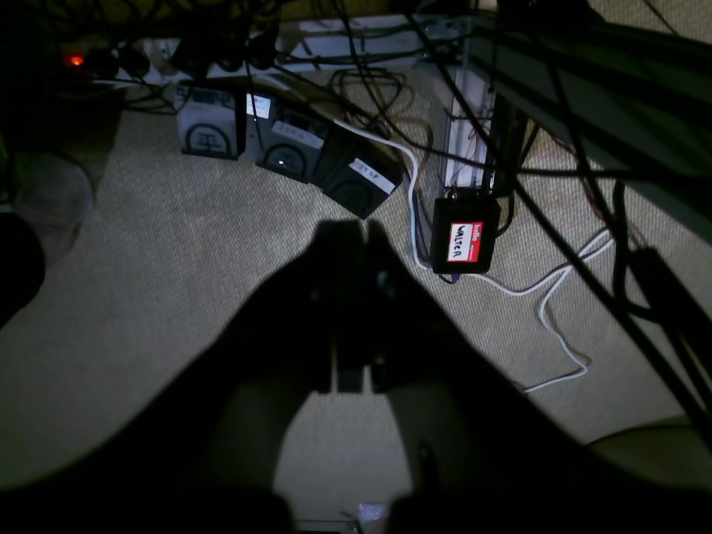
Q1. Report the depth value at the spot at pixel (641, 383). Use cm. Round it. Reply in plain English.
A1. The camera sees the spot at pixel (641, 383) at a depth of 95cm.

Q2. Would you say the spot at pixel (176, 69) or the spot at pixel (79, 183) is farther from the camera? Reply in plain English.
A2. Checking the spot at pixel (176, 69) against the spot at pixel (79, 183), the farther from the camera turns out to be the spot at pixel (79, 183).

Q3. Depth to the spot at pixel (119, 258), please. Use cm. Round it. Reply in plain English.
A3. The depth of the spot at pixel (119, 258) is 74cm.

